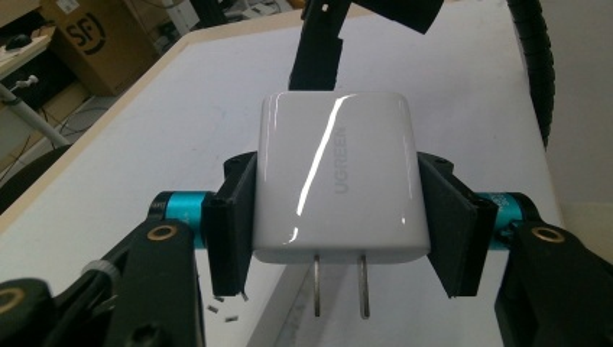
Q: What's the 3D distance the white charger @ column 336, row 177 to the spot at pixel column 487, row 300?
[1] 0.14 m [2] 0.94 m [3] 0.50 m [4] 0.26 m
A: 1
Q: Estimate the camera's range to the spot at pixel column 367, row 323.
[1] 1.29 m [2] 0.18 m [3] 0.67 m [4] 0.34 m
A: 2
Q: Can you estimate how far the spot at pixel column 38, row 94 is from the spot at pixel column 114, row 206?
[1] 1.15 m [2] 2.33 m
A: 2
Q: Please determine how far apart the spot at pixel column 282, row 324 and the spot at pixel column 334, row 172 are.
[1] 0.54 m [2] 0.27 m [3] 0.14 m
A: 3
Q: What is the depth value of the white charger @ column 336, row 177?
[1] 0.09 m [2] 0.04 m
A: 1
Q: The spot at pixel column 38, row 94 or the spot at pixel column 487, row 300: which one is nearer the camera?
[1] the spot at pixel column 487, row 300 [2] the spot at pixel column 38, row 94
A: 1
